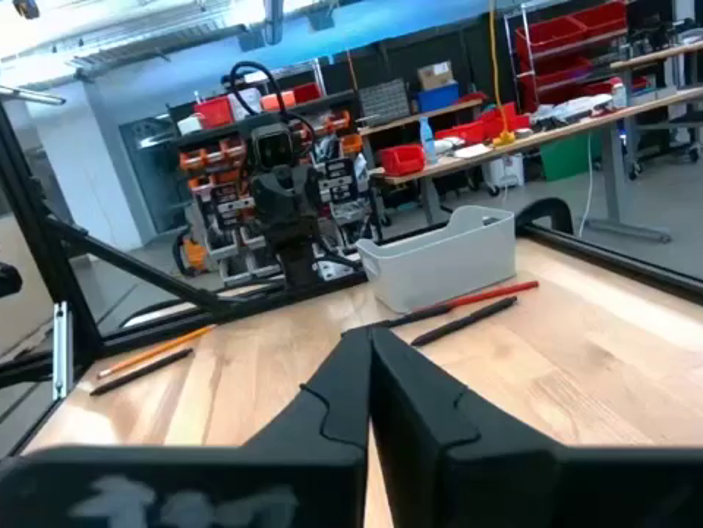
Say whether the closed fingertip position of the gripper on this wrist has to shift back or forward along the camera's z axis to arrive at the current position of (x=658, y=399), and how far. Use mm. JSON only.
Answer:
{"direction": "forward", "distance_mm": 249}

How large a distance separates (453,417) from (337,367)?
24mm

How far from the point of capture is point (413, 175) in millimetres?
2335

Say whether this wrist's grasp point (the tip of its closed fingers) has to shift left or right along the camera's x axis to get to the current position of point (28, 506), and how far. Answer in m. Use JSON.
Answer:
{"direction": "left", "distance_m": 0.028}

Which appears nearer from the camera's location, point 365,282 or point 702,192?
point 365,282

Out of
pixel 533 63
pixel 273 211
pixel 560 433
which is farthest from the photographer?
pixel 533 63

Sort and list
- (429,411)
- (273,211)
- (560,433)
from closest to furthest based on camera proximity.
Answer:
1. (429,411)
2. (560,433)
3. (273,211)

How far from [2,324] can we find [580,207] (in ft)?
14.317

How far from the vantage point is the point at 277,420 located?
0.065 metres

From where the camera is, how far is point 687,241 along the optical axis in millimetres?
2647

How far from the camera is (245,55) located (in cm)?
474.6

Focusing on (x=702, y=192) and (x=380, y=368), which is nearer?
(x=380, y=368)

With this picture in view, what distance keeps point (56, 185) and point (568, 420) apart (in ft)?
18.392

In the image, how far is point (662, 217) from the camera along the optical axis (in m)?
3.064

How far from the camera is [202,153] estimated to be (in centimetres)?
225.7

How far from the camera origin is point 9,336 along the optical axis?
11.160ft

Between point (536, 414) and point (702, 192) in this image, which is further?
point (702, 192)

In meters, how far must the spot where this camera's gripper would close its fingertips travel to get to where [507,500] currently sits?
0.068

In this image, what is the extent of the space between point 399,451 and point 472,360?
1.363ft

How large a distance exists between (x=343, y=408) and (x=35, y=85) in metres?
5.831

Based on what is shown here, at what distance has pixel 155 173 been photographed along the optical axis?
4954 millimetres

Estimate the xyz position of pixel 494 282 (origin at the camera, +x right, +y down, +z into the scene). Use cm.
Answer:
(18.6, 2.4, 63.7)

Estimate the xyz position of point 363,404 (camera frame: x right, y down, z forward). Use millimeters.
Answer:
(2, 20, 69)

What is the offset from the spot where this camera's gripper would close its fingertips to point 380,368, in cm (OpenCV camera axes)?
(0.2, 0.0, -2.4)

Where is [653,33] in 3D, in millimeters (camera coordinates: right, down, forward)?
(2318, -1777, 3786)

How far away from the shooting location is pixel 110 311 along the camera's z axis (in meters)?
3.522

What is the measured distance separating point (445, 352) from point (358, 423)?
1.491ft
